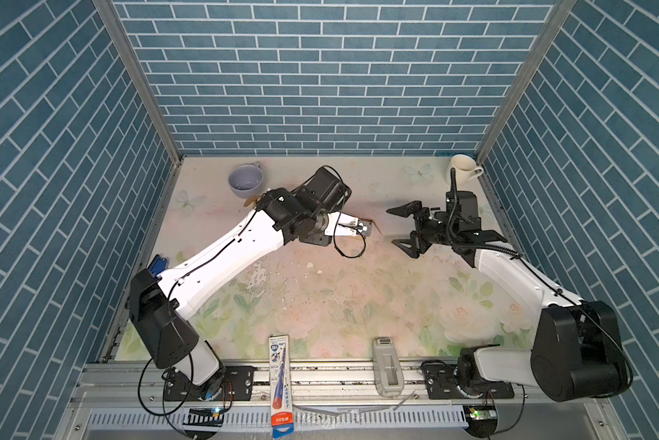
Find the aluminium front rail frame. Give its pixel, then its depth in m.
(335, 400), 0.736 m
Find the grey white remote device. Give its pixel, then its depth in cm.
(389, 379), 71.9 cm
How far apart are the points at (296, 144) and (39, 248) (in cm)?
82.2
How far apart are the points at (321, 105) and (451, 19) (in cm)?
45.6
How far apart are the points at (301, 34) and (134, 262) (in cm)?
86.1
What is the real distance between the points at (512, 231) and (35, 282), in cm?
130.7
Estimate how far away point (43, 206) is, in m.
0.658
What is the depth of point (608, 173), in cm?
72.8
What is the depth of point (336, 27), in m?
0.899
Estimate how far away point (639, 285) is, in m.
0.658
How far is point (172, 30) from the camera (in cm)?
90.9
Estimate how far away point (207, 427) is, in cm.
71.0
